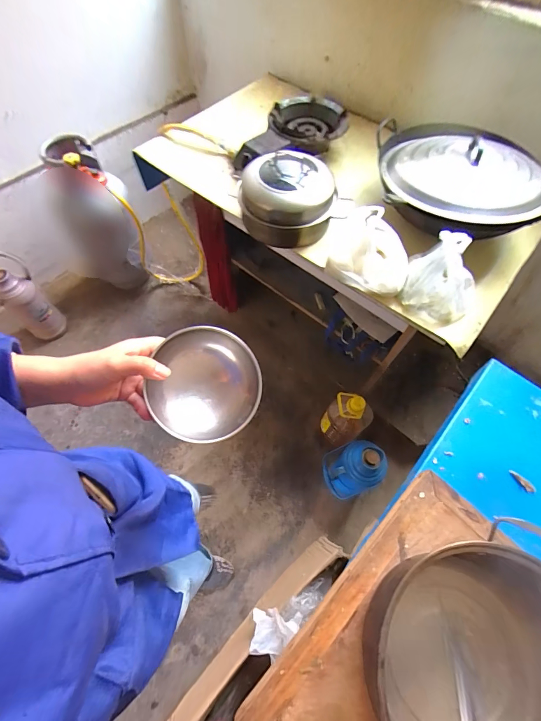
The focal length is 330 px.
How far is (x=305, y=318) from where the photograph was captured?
1.487 m

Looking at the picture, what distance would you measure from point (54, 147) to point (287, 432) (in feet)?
4.638

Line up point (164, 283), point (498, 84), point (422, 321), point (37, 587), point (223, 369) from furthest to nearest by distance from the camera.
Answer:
point (164, 283)
point (498, 84)
point (422, 321)
point (223, 369)
point (37, 587)

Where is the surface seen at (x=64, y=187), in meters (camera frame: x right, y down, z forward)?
(-0.819, -0.691, 1.311)

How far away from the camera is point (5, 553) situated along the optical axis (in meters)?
0.185

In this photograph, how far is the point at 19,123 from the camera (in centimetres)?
125.1

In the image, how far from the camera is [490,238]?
2.680 ft

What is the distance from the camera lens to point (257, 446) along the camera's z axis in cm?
136.9

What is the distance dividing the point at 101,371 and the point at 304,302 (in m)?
0.892

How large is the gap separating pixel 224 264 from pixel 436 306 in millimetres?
841

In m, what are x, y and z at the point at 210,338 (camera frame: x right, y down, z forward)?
(-0.078, -0.029, 0.427)

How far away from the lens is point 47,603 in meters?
0.202

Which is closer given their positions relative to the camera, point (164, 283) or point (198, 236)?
point (198, 236)

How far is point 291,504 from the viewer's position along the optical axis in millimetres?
1244

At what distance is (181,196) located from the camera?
126.8 cm

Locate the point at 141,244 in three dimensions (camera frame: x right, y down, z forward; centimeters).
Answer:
(-56.3, -50.7, 144.2)

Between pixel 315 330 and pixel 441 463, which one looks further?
pixel 315 330

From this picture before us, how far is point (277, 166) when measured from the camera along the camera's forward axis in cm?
83.2

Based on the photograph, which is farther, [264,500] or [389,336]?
[264,500]

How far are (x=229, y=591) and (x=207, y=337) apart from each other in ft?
3.429

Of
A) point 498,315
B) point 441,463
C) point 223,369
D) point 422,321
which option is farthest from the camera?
point 498,315

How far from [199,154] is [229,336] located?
3.154 feet

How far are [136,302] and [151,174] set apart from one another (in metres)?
0.692
